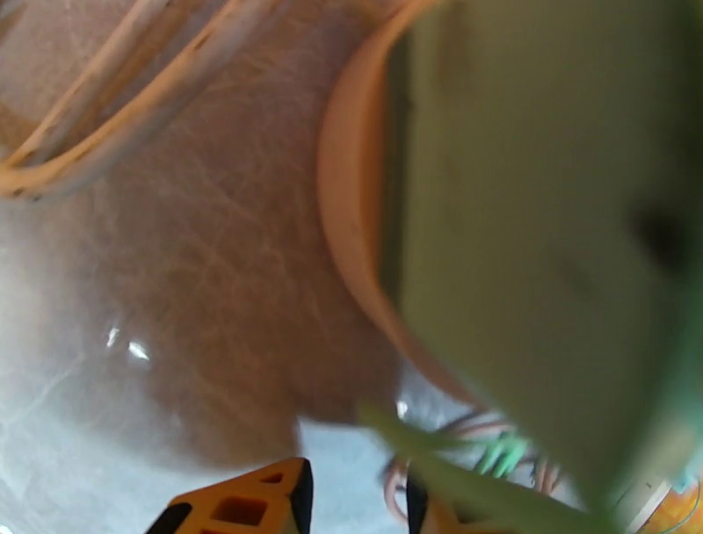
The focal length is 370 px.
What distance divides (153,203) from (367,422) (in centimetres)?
7.9

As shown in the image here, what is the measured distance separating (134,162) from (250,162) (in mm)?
26

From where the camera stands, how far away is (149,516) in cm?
9.1

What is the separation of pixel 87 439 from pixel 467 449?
12.4 centimetres

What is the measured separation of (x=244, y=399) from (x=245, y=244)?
3.9 centimetres

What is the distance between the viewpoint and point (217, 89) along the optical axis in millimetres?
65

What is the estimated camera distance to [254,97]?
0.068m

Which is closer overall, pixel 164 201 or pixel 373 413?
pixel 164 201

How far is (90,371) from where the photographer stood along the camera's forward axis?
0.073 metres

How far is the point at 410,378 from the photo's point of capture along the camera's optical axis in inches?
3.87

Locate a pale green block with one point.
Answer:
[546, 246]

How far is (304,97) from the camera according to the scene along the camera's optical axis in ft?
0.232

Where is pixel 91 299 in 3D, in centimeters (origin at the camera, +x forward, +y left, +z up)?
(6.9, 6.1, -0.4)

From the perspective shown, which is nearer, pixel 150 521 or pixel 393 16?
pixel 393 16

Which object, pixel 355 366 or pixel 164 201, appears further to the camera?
pixel 355 366

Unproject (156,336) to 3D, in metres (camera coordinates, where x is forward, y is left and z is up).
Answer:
(0.076, 0.046, -0.012)

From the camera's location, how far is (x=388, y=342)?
9.3cm

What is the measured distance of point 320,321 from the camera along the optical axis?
3.39 inches
